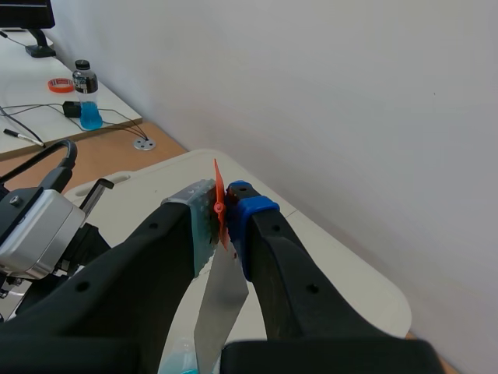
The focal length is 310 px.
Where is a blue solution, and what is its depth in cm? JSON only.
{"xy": [90, 118], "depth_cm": 102.2}
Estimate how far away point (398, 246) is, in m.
0.658
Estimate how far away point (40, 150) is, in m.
0.919
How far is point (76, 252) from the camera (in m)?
0.229
